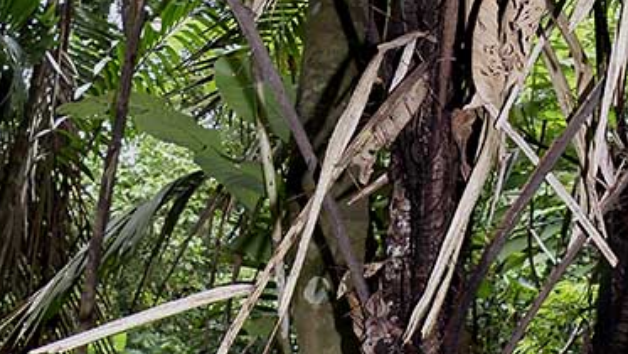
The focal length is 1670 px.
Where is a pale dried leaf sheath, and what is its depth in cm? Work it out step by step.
Location: (337, 160)
Edge pixels: (280, 316), (401, 36)
Apparent size = √((401 - 280)² + (316 - 36)²) = 305 px
Real size ≈ 42.6 cm
Distance from the camera = focal length × real size / apparent size = 1670 × 42.6 / 305 = 233.3 cm
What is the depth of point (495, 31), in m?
2.36
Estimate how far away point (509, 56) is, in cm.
238.2
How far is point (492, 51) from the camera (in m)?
2.37
